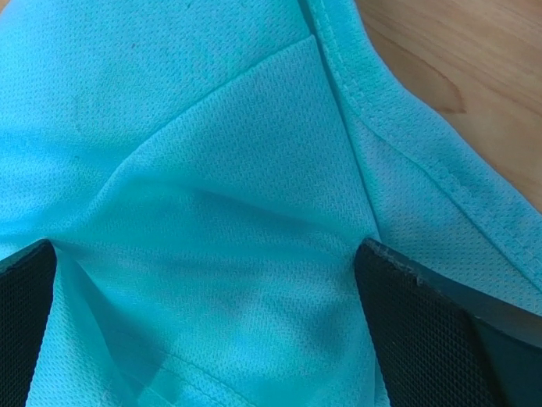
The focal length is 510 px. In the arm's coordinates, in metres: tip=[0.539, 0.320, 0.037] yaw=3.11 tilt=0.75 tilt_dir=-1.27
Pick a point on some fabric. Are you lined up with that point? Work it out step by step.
Fabric: pixel (176, 126)
Going straight down, the gripper lands at: (208, 239)
Error right in the picture ≈ -0.007 m
Error up in the picture ≈ 0.033 m
Picture right, in the arm's axes = (cos(yaw), sin(yaw)) = (cos(3.11), sin(3.11)) = (-1.000, 0.032)
Picture up, in the arm's axes = (-sin(yaw), cos(yaw)) = (-0.032, -1.000)
Move = error right * picture right + error up * picture up = -0.007 * (-1.000, 0.032) + 0.033 * (-0.032, -1.000) = (0.006, -0.033) m
New position = tip + move = (0.539, 0.320) + (0.006, -0.033) = (0.545, 0.287) m
Length of the move = sqrt(0.006^2 + (-0.033)^2) = 0.034 m
Lined up (within 0.02 m)? 0.034 >= 0.02, so no
